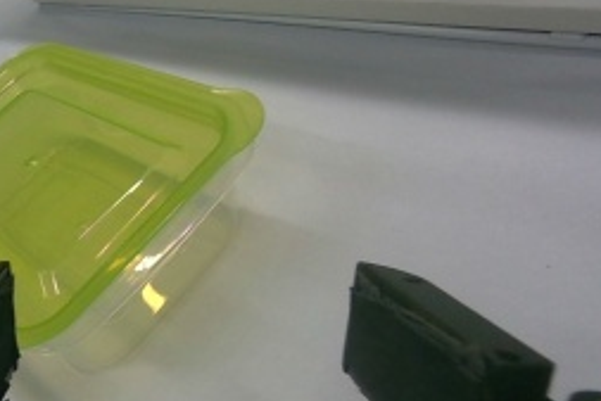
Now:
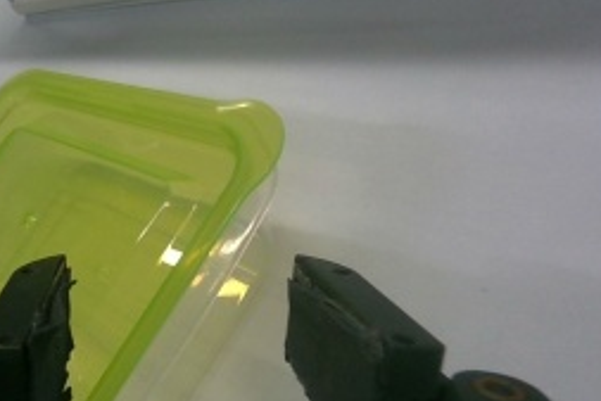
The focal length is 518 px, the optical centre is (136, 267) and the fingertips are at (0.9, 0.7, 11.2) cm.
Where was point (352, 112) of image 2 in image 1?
[316, 126]
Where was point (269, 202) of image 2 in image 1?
[240, 173]
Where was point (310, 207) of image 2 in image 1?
[269, 195]
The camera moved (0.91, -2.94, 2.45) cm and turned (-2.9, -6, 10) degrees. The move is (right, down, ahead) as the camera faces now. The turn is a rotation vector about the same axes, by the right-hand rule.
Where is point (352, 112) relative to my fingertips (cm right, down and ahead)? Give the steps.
Match in image 1: (316, 126)
Lens distortion: small
Corrected for the turn = (316, 126) rotated by (2.9, 6, -10) degrees = (351, 55)
Parallax in y = 55 - 112 = -57 px
Pixels from centre = 55 - 267 = -212 px
Depth = (focal length * move down - pixels from centre * move ahead) / parallax = (518 * (-2.94) - (-212) * 2.45) / (-57) = (-1522.92 - (-519.4)) / (-57) = -1003.52 / (-57) = 17.6 cm
Right of the camera = (x - centre x) * depth / focal length = (352 - 136) * 17.6 / 518 = 7.3 cm
Down from the camera = (y - centre y) * depth / focal length = (112 - 267) * 17.6 / 518 = -5.3 cm
Offset = (right, down, depth) - fingertips = (7.3, -5.3, 17.6) - (0.9, 0.7, 11.2) = (6.4, -6.0, 6.4) cm
Between the fingers? no
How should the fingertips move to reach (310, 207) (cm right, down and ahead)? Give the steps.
Match in image 1: (269, 195)
Lens distortion: small
Corrected for the turn = (269, 195) rotated by (2.9, 6, -10) degrees = (312, 138)
Parallax in y = 138 - 207 = -69 px
Pixels from centre = 138 - 267 = -129 px
Depth = (focal length * move down - pixels from centre * move ahead) / parallax = (518 * (-2.94) - (-129) * 2.45) / (-69) = (-1522.92 - (-316.05)) / (-69) = -1206.87 / (-69) = 17.5 cm
Right of the camera = (x - centre x) * depth / focal length = (310 - 136) * 17.5 / 518 = 5.9 cm
Down from the camera = (y - centre y) * depth / focal length = (207 - 267) * 17.5 / 518 = -2.0 cm
Offset = (right, down, depth) - fingertips = (5.9, -2.0, 17.5) - (0.9, 0.7, 11.2) = (5.0, -2.7, 6.3) cm
Between the fingers? no
